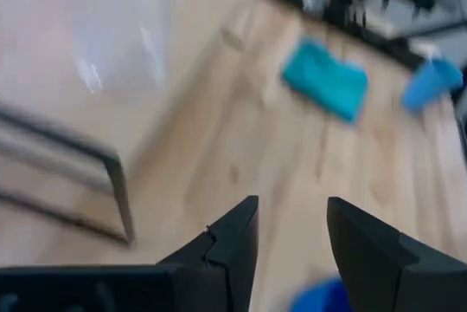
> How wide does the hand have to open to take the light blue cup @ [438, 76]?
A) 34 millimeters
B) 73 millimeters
B
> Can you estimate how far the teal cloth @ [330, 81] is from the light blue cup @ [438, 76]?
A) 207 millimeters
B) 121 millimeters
A
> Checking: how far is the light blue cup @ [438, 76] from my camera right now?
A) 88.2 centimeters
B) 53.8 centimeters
B
